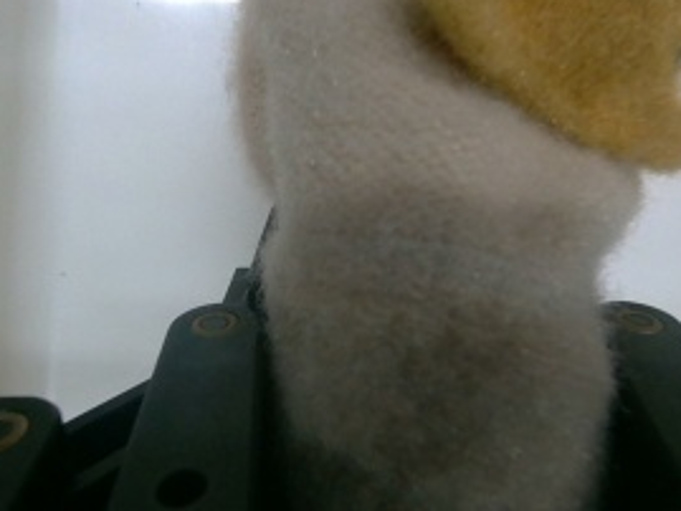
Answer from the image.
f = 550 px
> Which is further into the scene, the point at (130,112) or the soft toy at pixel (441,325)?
The point at (130,112), by depth.
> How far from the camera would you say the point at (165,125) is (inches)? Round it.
That's 5 in.
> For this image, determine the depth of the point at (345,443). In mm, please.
It's roughly 65 mm from the lens.
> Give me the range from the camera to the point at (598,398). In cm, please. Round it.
About 6 cm.
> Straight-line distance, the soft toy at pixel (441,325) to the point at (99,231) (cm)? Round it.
The distance is about 10 cm.
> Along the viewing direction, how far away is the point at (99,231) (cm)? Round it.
Estimated at 14 cm.
